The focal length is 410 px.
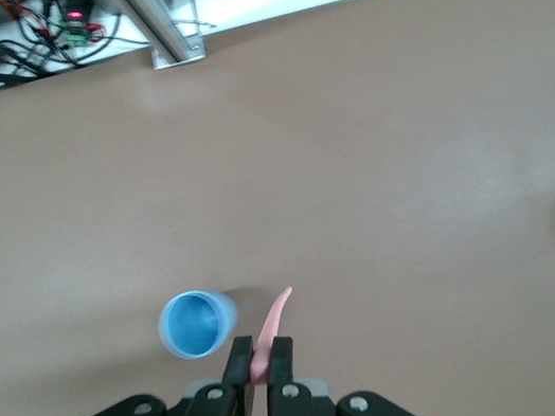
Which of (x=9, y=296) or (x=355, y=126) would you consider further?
(x=9, y=296)

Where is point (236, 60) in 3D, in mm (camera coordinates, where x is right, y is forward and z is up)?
(-64, 644, 231)

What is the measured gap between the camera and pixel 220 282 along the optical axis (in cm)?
60.5

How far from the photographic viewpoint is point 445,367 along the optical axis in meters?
0.544

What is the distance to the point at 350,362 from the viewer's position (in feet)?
1.850

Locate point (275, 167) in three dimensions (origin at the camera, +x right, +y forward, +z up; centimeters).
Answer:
(-0.2, 61.3, 6.0)

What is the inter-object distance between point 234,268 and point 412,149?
31.1cm

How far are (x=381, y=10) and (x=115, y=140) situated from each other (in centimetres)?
46.0

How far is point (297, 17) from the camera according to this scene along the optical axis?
0.638 metres

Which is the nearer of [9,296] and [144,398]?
[144,398]

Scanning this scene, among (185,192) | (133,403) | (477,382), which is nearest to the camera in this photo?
(133,403)

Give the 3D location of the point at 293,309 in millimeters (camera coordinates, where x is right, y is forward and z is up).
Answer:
(24, 584, -145)

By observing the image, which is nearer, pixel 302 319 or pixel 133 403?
pixel 133 403

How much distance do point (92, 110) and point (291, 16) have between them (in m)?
0.353

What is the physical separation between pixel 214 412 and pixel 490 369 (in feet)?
1.799

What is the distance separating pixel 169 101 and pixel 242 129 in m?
0.128

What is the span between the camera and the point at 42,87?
27.15 inches

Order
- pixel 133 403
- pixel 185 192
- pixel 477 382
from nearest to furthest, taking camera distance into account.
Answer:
pixel 133 403, pixel 477 382, pixel 185 192

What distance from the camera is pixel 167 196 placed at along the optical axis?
63.4 cm

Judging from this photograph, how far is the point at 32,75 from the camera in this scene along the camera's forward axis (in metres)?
0.691

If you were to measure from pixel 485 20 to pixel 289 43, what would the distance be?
29.2cm

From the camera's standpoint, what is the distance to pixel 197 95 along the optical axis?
0.646m

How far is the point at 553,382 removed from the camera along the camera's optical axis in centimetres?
52.2
